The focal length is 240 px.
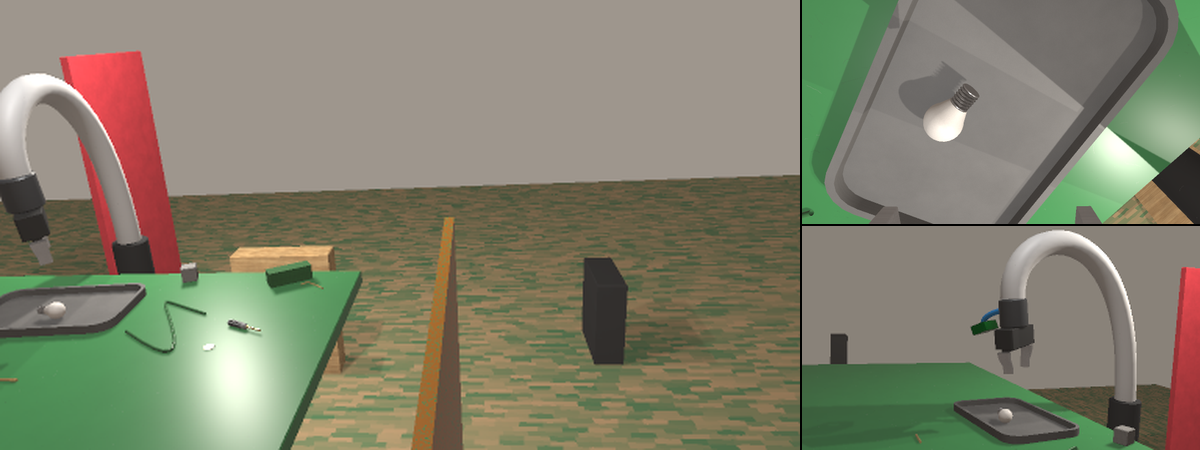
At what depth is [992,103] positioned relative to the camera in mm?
213

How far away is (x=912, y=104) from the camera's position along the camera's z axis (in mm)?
210

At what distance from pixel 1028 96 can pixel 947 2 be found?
0.332 ft

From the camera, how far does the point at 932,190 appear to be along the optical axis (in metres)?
0.248

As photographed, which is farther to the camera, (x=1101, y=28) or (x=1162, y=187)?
(x=1162, y=187)

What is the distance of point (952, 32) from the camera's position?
188mm

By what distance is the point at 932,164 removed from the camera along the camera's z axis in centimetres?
23.5

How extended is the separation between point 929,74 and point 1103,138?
0.177 meters

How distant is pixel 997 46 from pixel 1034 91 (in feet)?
0.168

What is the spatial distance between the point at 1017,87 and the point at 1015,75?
0.011 metres

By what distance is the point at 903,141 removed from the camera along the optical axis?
0.735 ft

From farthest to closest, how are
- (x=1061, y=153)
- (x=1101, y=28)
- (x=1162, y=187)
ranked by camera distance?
(x=1162, y=187)
(x=1061, y=153)
(x=1101, y=28)

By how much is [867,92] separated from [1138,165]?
272 millimetres

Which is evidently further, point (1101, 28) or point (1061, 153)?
point (1061, 153)

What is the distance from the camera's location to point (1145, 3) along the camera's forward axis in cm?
18.6

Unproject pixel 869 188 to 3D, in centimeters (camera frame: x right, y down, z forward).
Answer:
(-13.2, 7.6, 24.2)

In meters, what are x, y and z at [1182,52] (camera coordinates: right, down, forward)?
(0.161, -0.052, 0.207)

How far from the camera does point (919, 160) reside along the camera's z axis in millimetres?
233

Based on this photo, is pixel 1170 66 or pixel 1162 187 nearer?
pixel 1170 66

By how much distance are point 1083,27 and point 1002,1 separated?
6.8cm

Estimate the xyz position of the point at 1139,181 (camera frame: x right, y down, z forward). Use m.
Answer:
(0.154, 0.077, 0.261)

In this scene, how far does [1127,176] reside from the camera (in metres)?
0.258

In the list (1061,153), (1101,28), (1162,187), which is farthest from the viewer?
(1162,187)
